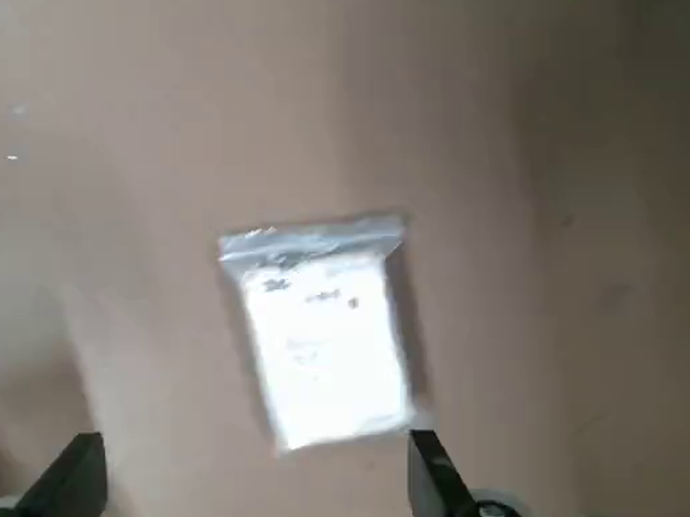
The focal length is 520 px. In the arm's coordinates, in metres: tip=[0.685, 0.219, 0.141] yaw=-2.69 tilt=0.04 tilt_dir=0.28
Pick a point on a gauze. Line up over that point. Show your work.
Gauze: at (328, 327)
Going straight down, the gripper lands at: (283, 330)
Gap right in the image: about 0.024 m
Gap up in the image: about 0.002 m
Image right, in the arm's axes = (cos(yaw), sin(yaw)) = (cos(-2.69), sin(-2.69)) = (-0.900, -0.436)
Image up, in the arm's axes = (-sin(yaw), cos(yaw)) = (0.436, -0.900)
Move = gap right * image right + gap up * image up = 0.024 * (-0.900, -0.436) + 0.002 * (0.436, -0.900) = (-0.021, -0.012) m
Target = tip + move = (0.685, 0.219) + (-0.021, -0.012) = (0.664, 0.207) m
Distance to move = sqrt((-0.021)^2 + (-0.012)^2) = 0.024 m
Lined up to begin with (within 0.02 m)? 0.024 >= 0.02, so no
